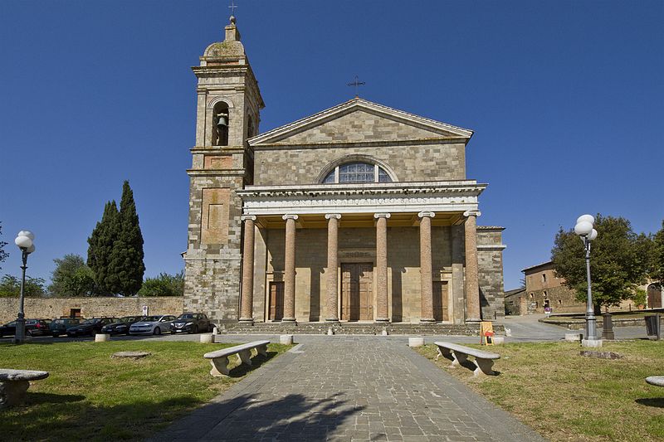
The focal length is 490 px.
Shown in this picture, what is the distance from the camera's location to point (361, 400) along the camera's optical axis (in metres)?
7.95

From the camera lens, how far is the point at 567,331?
26.5 m

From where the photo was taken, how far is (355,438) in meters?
5.79

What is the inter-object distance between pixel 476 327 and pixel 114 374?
18.9 meters

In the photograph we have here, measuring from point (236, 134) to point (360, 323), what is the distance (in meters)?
14.4

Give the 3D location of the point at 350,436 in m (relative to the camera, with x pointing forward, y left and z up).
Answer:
(5.86, -0.23, -2.60)

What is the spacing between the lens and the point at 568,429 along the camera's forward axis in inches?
250

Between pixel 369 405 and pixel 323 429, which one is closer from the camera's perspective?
pixel 323 429

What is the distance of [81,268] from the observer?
190ft

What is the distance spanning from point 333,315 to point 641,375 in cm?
1719

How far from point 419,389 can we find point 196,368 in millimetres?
5160

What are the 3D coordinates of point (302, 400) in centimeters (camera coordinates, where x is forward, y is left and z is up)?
(797, 48, -294)

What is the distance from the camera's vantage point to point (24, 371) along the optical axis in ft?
23.7

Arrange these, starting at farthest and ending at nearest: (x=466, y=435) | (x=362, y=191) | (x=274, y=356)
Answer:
(x=362, y=191) → (x=274, y=356) → (x=466, y=435)

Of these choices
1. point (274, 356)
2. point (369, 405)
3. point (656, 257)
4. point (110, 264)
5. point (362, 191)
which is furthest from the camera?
point (110, 264)

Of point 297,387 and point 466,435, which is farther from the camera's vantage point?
point 297,387

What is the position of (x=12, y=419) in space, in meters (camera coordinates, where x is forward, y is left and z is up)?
(6.55, 4.31, -2.67)

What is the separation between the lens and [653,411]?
7.05 metres

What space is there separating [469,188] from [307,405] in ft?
68.7

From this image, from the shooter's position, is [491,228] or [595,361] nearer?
[595,361]

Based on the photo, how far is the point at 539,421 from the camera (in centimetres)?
674

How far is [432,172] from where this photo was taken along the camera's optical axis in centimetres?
2889

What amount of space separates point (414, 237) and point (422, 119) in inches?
284
